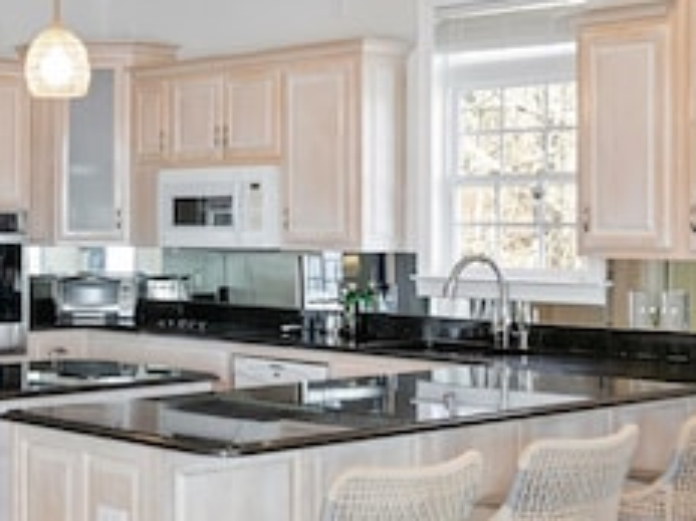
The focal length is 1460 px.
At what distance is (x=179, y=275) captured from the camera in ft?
24.9

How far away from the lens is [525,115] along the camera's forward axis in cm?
624

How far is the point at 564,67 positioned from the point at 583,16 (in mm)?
546

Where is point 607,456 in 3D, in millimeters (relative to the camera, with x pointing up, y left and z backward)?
(-484, -630, -3770)

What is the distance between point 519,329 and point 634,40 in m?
1.33

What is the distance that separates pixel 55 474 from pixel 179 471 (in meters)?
0.46

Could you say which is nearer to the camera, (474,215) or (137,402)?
(137,402)

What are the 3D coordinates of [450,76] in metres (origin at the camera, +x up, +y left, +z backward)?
(0.79, -0.43, -6.44)

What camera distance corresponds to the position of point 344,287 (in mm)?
6801

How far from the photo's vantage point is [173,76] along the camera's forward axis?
280 inches

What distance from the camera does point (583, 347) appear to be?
594 cm

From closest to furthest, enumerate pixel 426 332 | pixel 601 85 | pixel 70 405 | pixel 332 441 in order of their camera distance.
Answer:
pixel 332 441 < pixel 70 405 < pixel 601 85 < pixel 426 332

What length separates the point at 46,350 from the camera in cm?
706

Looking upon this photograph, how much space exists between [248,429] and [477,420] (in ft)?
2.28

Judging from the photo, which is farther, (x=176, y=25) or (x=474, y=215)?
(x=176, y=25)

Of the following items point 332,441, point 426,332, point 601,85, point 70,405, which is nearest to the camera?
point 332,441

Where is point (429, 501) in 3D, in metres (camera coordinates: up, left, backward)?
(-0.52, -0.17, -3.25)

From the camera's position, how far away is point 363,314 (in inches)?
264

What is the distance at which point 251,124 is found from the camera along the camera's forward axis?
22.2 ft

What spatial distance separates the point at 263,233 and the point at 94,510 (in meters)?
3.29

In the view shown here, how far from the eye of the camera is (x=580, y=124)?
5.58 meters

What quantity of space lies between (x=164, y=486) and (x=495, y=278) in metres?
3.15

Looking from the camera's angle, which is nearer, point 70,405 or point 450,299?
point 70,405
